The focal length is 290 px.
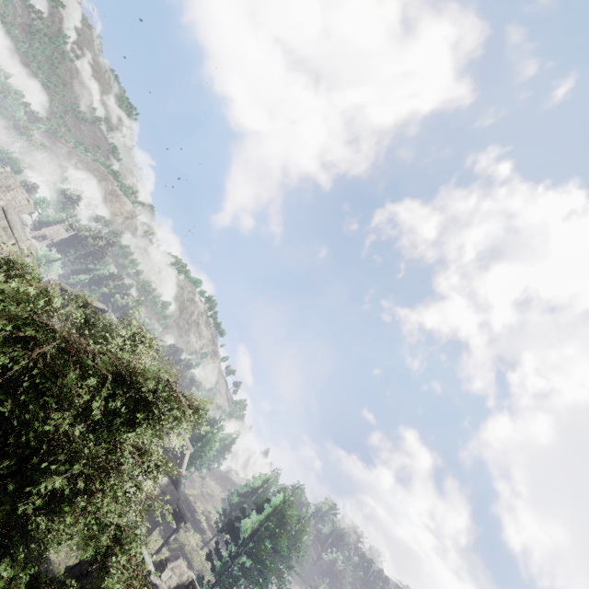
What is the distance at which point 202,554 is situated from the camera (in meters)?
33.8

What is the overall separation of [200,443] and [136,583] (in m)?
35.1

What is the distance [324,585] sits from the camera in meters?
52.1

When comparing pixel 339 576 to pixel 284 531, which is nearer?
pixel 284 531

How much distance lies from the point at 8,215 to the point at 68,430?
53.1 ft

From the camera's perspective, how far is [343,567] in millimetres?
71875

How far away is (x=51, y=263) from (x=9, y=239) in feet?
166

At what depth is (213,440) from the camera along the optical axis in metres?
35.1

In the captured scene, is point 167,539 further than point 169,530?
No

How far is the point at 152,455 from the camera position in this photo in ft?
25.6

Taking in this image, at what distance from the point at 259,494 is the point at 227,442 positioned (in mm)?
26791

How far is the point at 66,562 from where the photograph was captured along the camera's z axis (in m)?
14.2

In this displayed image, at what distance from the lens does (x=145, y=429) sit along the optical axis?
655 centimetres

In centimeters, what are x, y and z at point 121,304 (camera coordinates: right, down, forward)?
(-4329, 242, 7388)

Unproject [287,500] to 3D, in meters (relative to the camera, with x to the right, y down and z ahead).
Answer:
(-0.56, 16.71, 23.92)

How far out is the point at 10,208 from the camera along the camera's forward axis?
15609 mm

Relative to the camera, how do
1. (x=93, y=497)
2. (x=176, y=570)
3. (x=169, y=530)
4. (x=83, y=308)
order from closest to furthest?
1. (x=93, y=497)
2. (x=83, y=308)
3. (x=176, y=570)
4. (x=169, y=530)

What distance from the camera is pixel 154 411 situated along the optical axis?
21.6 ft

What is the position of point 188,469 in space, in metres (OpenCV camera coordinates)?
(-12.43, 20.50, 34.44)

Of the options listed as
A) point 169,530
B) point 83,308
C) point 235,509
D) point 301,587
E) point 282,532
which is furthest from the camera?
point 301,587

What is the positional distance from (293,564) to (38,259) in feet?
227

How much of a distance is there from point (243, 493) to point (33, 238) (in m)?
74.4
